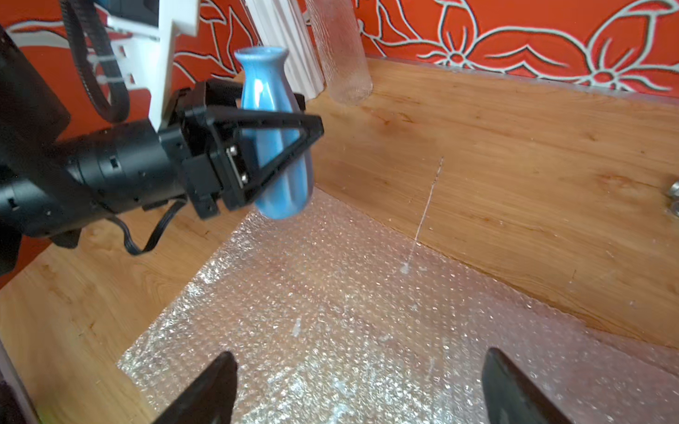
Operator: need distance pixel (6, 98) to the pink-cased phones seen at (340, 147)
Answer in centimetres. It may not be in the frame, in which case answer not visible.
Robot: not visible
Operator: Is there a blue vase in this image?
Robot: yep
